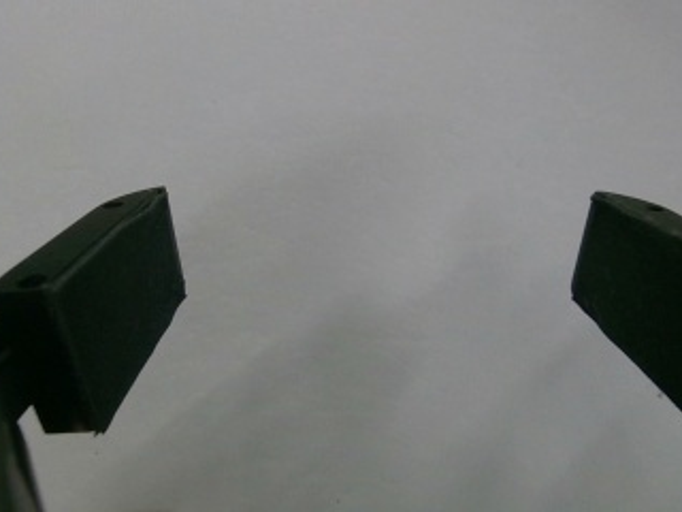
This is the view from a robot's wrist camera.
The camera is separated from the spot at <114, 304> by 0.074 metres.
From the viewpoint of this photo, the spot at <482, 318> is 0.136 metres away.
In camera coordinates, the spot at <642, 50> has a depth of 0.185 metres.
